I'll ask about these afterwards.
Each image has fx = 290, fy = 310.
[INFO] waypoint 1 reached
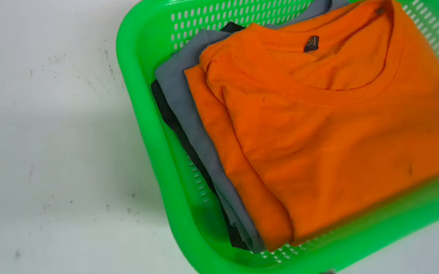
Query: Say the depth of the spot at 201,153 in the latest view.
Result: 29.1 centimetres.
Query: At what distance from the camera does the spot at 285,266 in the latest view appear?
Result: 20.2 centimetres.
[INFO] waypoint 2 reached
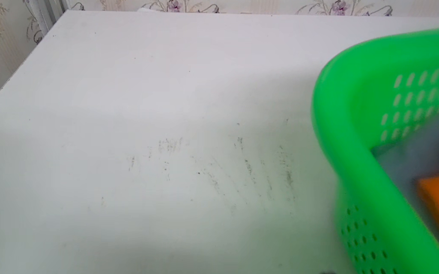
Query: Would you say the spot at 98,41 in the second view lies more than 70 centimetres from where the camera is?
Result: No.
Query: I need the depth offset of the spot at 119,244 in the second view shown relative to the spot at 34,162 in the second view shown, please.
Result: -3.6 centimetres.
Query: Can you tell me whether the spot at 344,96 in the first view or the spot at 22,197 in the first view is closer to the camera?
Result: The spot at 22,197 in the first view.
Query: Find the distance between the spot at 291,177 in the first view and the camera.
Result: 26.4 centimetres.
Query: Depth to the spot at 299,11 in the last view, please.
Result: 42.1 centimetres.
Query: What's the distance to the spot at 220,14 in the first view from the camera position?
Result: 31.5 centimetres.
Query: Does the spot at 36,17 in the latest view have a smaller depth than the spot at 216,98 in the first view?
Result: No.
